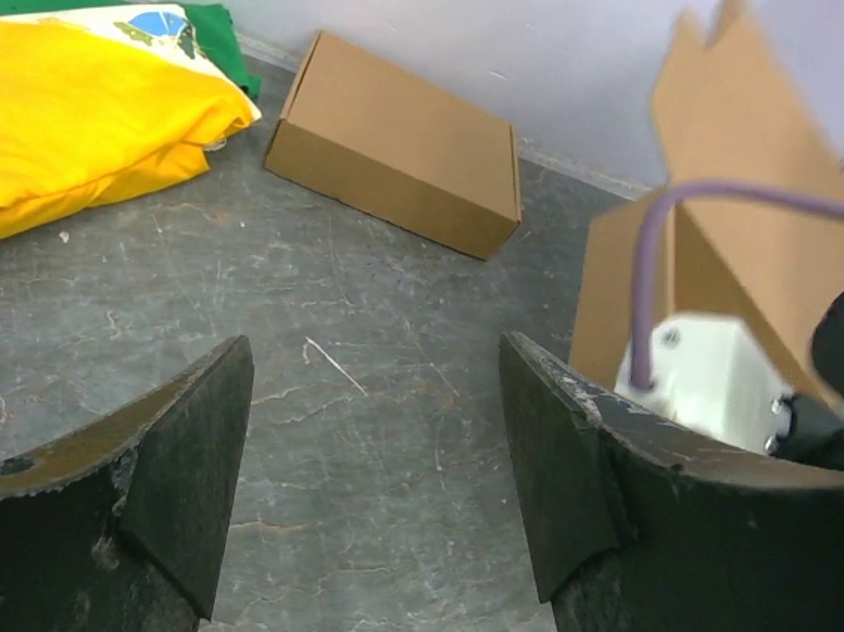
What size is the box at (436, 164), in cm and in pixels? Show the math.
Physical size ≈ 26.0 cm
Opposite edges: (288, 97), (520, 203)
Apparent size = √((520 - 288)² + (203 - 97)²) = 255 px
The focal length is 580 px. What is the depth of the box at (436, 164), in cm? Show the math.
Depth = focal length × physical size / apparent size = 580 × 26.0 / 255 = 59.1 cm
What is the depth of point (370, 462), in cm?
43.4
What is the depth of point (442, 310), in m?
0.56
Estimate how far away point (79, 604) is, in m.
0.07
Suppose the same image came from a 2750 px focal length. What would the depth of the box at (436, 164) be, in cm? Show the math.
Depth = focal length × physical size / apparent size = 2750 × 26.0 / 255 = 280.4 cm
